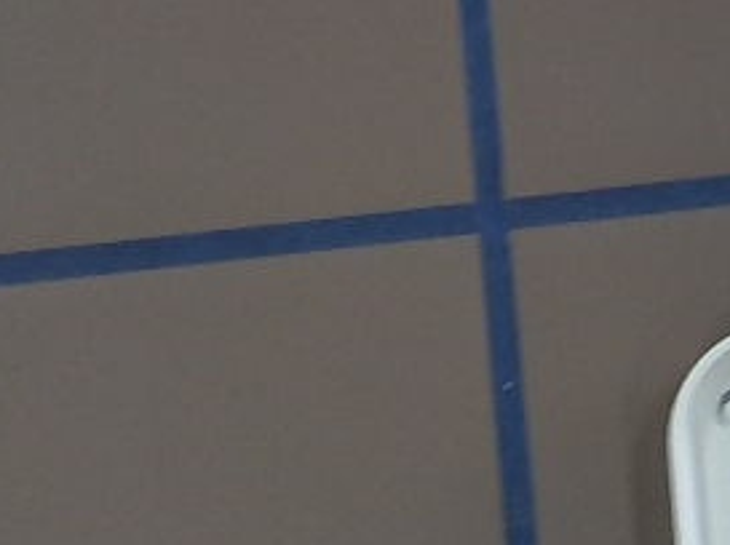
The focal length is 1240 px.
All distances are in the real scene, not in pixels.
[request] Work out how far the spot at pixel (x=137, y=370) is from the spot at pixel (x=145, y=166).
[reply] Close to 6.3 centimeters.
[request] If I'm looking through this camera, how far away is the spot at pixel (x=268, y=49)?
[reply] About 39.8 centimeters from the camera.
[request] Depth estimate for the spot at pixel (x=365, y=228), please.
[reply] I'd estimate 39.2 centimeters.
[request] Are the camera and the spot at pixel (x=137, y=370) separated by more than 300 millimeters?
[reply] yep
